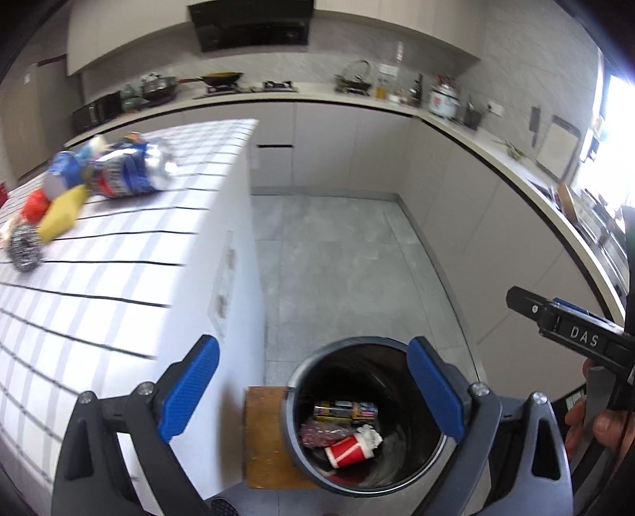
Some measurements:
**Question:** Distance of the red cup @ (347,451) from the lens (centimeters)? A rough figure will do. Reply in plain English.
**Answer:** In this image, the depth of the red cup @ (347,451) is roughly 37 centimetres.

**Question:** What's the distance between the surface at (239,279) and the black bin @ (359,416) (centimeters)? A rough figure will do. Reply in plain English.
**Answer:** Measured point to point, the surface at (239,279) and the black bin @ (359,416) are 38 centimetres apart.

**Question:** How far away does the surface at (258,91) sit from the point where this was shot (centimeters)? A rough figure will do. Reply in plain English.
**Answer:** Measured from the camera, the surface at (258,91) is 123 centimetres away.

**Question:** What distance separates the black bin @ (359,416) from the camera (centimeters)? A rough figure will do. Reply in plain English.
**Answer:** The distance between the lens and the black bin @ (359,416) is 43 centimetres.

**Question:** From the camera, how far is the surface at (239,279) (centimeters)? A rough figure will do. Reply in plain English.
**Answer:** In camera coordinates, the surface at (239,279) has a depth of 50 centimetres.

